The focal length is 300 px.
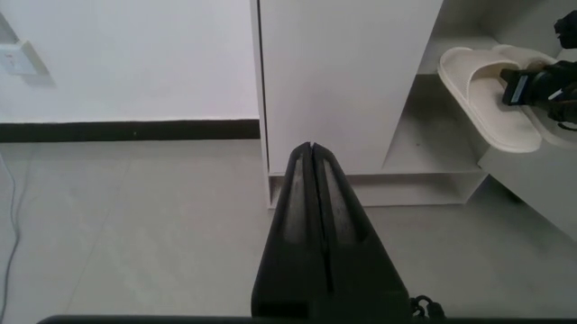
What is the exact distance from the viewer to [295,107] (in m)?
0.397

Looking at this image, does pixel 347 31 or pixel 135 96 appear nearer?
pixel 347 31

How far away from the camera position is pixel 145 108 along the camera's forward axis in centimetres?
63.4

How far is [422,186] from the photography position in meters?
0.621

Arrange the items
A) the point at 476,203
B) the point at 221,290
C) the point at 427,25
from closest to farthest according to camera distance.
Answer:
the point at 427,25 → the point at 221,290 → the point at 476,203

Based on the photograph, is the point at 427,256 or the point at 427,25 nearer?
the point at 427,25

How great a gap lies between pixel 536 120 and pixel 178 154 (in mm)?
623

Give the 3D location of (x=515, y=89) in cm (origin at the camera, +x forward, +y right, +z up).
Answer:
(29.6, 23.2, 7.7)

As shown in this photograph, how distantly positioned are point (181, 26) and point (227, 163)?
28.3 cm

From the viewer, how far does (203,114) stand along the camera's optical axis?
65.1 cm

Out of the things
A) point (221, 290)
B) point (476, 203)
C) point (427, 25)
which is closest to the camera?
point (427, 25)

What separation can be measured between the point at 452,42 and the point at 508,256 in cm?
40.9

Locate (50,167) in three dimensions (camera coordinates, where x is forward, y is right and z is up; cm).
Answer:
(64.2, -52.2, -0.6)

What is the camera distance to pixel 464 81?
0.332 meters

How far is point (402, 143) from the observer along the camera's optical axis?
0.559 meters

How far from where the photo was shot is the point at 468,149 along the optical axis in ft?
1.809

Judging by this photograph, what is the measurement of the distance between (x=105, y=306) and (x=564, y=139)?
2.156ft

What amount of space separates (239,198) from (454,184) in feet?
1.492

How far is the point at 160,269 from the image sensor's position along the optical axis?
0.516 metres

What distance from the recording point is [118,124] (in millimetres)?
652

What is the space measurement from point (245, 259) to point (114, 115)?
1.403ft

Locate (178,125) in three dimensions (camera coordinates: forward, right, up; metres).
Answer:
(0.660, -0.243, 0.089)

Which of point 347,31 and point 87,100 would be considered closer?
point 347,31
